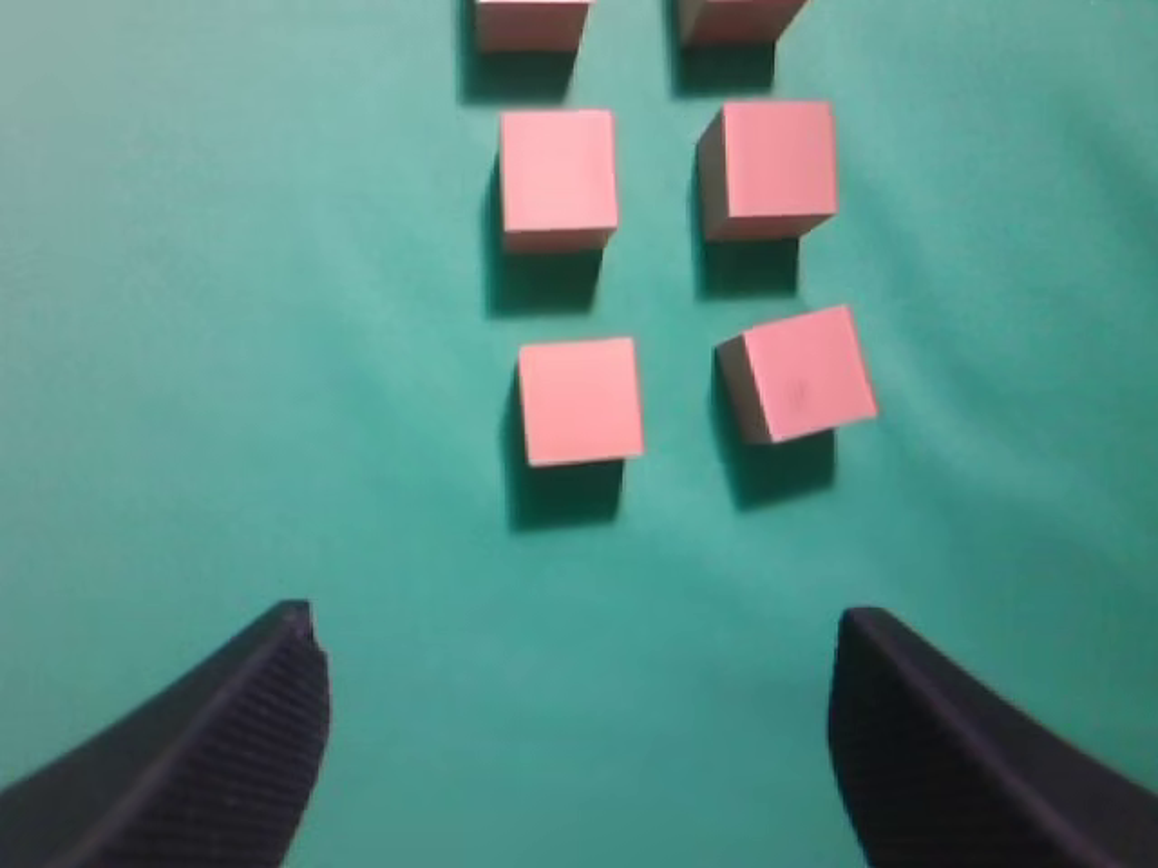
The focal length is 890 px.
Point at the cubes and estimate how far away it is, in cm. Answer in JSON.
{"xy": [579, 400], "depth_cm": 22.9}
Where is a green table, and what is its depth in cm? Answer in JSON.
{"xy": [236, 362], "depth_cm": 24.8}
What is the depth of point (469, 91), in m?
0.258
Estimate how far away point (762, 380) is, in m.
0.232
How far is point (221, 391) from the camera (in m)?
0.247
